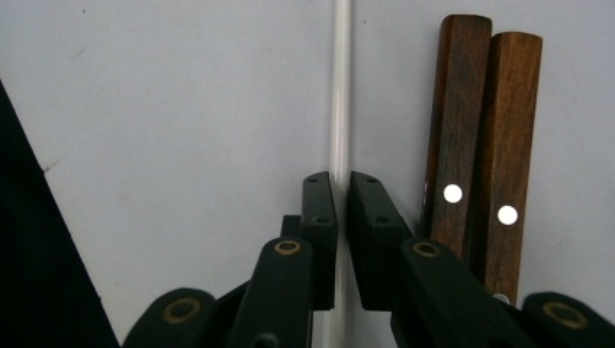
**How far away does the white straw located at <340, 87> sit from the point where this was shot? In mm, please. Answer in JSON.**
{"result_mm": 112}

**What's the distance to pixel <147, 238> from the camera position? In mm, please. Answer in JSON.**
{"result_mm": 112}

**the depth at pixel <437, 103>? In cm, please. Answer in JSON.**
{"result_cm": 10.5}

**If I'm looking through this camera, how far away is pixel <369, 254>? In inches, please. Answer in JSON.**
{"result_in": 2.8}

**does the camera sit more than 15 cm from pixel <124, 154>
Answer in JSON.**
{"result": false}

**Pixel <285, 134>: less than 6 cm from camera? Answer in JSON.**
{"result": false}

